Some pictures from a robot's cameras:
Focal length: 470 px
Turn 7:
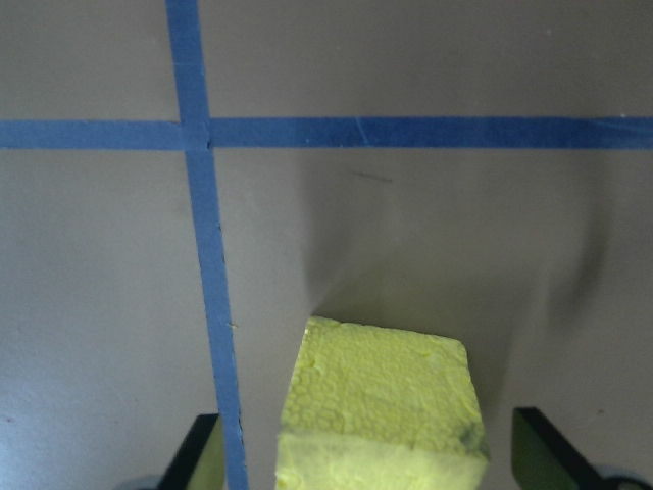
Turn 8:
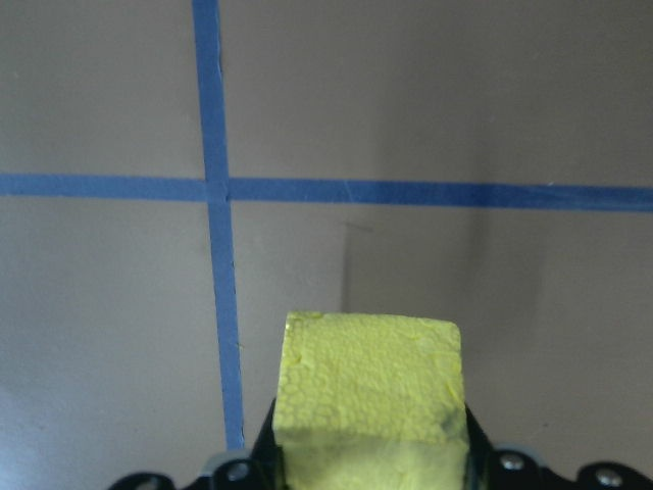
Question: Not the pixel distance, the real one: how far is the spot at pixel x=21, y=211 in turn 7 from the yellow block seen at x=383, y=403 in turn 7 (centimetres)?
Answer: The actual distance between the spot at pixel x=21, y=211 in turn 7 and the yellow block seen at x=383, y=403 in turn 7 is close to 14.8 centimeters.

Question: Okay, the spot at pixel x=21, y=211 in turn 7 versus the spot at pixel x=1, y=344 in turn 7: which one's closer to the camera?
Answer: Looking at the spot at pixel x=21, y=211 in turn 7 and the spot at pixel x=1, y=344 in turn 7, the camera sits closer to the spot at pixel x=21, y=211 in turn 7.

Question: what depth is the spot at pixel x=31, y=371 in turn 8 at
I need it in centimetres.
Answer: Looking through the camera, the spot at pixel x=31, y=371 in turn 8 is about 23.6 centimeters away.

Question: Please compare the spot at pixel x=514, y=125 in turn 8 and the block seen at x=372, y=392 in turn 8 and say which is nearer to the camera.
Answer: Between the spot at pixel x=514, y=125 in turn 8 and the block seen at x=372, y=392 in turn 8, the one more in the foreground is the block seen at x=372, y=392 in turn 8.

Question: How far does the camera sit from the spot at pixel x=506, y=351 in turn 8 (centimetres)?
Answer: The camera's distance to the spot at pixel x=506, y=351 in turn 8 comes out to 20.4 centimeters.

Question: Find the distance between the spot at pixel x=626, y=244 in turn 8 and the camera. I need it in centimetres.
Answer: The spot at pixel x=626, y=244 in turn 8 is at a depth of 18.2 centimeters.

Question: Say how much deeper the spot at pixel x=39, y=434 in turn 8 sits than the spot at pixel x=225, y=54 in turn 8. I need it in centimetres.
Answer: Seen from the camera, the spot at pixel x=39, y=434 in turn 8 lies further off than the spot at pixel x=225, y=54 in turn 8 by about 7.9 centimeters.

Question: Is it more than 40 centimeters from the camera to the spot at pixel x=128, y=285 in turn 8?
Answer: no

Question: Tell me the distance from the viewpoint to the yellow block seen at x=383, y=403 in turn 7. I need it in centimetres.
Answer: From where the picture was taken, the yellow block seen at x=383, y=403 in turn 7 is about 14.1 centimeters away.

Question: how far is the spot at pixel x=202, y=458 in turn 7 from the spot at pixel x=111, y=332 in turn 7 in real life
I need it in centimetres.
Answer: The 3D distance between the spot at pixel x=111, y=332 in turn 7 and the spot at pixel x=202, y=458 in turn 7 comes to 9.9 centimeters.

